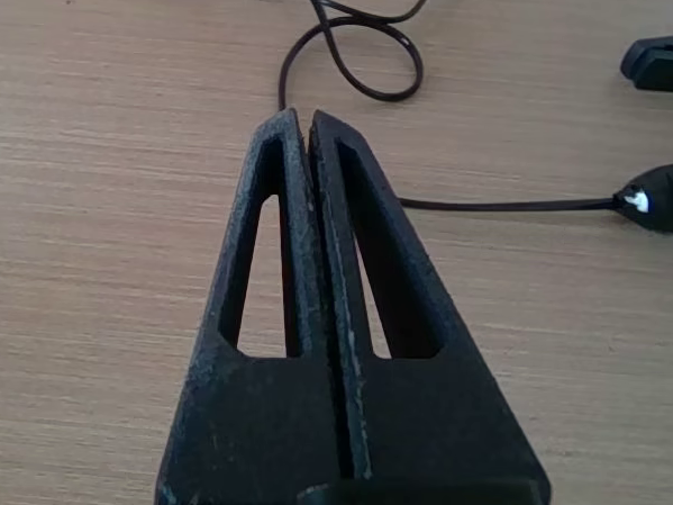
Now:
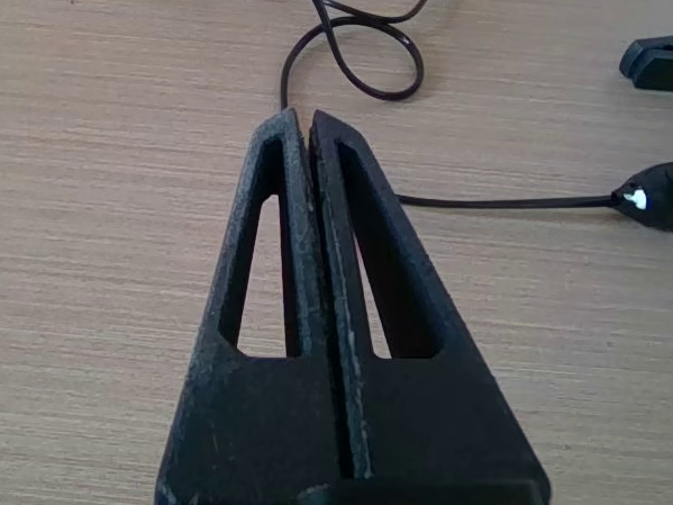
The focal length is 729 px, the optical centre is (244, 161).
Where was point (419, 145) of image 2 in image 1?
[417, 147]
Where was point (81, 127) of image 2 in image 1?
[77, 129]
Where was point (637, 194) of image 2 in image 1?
[638, 196]
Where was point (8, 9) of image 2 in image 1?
[4, 9]
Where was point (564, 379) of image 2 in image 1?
[565, 384]
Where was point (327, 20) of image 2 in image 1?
[325, 20]
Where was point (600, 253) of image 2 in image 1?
[601, 256]
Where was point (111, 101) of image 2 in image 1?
[108, 103]
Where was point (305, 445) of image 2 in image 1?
on the gripper
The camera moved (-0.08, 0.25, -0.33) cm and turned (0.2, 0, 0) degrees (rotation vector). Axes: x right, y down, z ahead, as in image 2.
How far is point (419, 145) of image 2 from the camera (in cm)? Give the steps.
Same point in image 1: (417, 147)
Lens distortion: small
Without the rotation = (417, 147) rotated by (-0.2, 0, 0) degrees = (417, 150)
Disparity in y = 150 - 145 = 5 px, too small to triangulate
Depth by eye ≈ 37.3 cm
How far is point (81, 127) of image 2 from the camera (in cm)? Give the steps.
Same point in image 1: (77, 129)
Lens distortion: small
Without the rotation = (77, 129) rotated by (-0.2, 0, 0) degrees = (77, 132)
Disparity in y = 132 - 127 = 5 px, too small to triangulate
Depth by eye ≈ 36.1 cm
